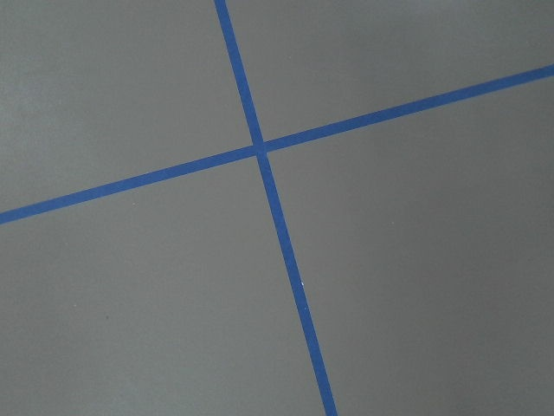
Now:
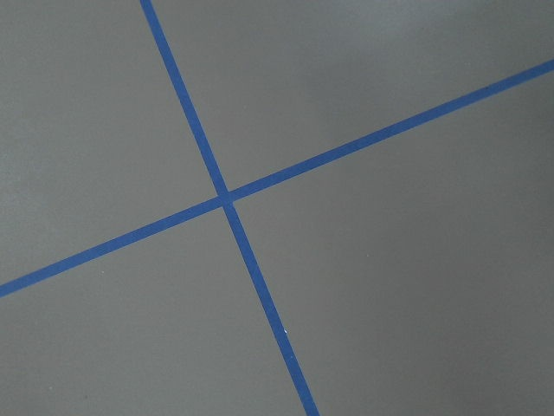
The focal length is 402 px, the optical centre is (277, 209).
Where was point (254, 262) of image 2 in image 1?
[281, 214]
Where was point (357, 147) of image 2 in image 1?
[397, 114]
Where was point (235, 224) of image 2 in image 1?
[267, 175]
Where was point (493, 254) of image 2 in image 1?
[516, 237]
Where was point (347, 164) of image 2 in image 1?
[385, 129]
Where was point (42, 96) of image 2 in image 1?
[90, 22]
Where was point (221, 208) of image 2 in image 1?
[254, 157]
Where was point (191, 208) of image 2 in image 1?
[225, 153]
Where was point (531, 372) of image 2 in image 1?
[532, 354]
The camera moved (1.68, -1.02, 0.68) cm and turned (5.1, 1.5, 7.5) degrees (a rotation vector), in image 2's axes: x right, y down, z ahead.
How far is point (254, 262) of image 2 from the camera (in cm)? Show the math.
In image 1: (281, 214)
Lens distortion: small
With the camera's turn undone = (281, 214) rotated by (-5.1, -1.5, -7.5) degrees = (273, 250)
Disparity in x = 273 − 254 = 19 px
Pixels from centre = 273 − 277 = -4 px
Depth = (focal length × move right − pixels from centre × move ahead) / disparity = (402 × 1.68 − (-4) × 0.68) / 19 = (675.36 − (-2.72)) / 19 = 678.08 / 19 = 35.7 cm
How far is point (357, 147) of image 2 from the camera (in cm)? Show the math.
In image 1: (397, 114)
Lens distortion: small
With the camera's turn undone = (397, 114) rotated by (-5.1, -1.5, -7.5) degrees = (373, 138)
Disparity in x = 373 − 357 = 16 px
Pixels from centre = 373 − 277 = 96 px
Depth = (focal length × move right − pixels from centre × move ahead) / disparity = (402 × 1.68 − 96 × 0.68) / 16 = (675.36 − 65.28) / 16 = 610.08 / 16 = 38.1 cm
